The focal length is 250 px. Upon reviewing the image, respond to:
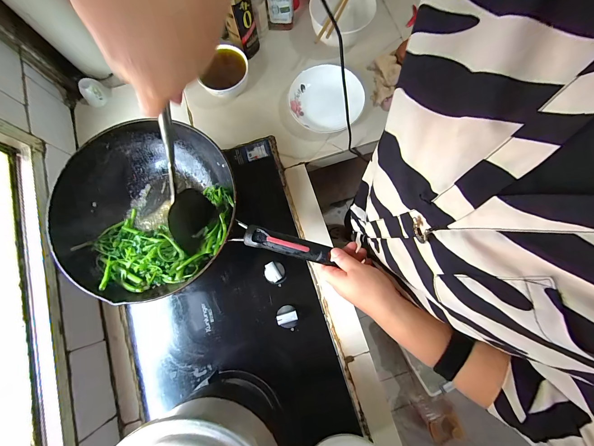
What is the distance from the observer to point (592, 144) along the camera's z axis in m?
0.124

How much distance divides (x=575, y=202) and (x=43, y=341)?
0.686 metres

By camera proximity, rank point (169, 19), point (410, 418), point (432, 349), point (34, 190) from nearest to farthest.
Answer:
point (169, 19), point (432, 349), point (34, 190), point (410, 418)

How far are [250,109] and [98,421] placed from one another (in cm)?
70.8

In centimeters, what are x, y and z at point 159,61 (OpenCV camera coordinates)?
(-9.0, -10.5, 16.4)

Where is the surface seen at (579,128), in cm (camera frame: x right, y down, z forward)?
(14.3, -4.8, 12.7)

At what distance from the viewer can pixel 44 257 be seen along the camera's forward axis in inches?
18.45

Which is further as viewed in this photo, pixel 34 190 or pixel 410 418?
pixel 410 418

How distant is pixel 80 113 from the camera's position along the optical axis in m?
0.632

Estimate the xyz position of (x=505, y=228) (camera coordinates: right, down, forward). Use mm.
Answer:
(140, 3, 169)

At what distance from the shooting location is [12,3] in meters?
0.475

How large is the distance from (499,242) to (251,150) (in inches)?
21.24

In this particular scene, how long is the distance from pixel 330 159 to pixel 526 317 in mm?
526

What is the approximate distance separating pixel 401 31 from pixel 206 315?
2.822 ft

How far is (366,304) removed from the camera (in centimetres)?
32.4

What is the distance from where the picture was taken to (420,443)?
0.899 m

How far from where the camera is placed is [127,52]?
0.156 meters

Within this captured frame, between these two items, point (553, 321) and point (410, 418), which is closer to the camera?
point (553, 321)

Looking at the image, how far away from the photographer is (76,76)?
62.3 centimetres

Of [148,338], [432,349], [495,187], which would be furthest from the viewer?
[148,338]

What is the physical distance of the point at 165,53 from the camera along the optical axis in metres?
0.161

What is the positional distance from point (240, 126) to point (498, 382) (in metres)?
0.632

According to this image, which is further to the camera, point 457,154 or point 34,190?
point 34,190
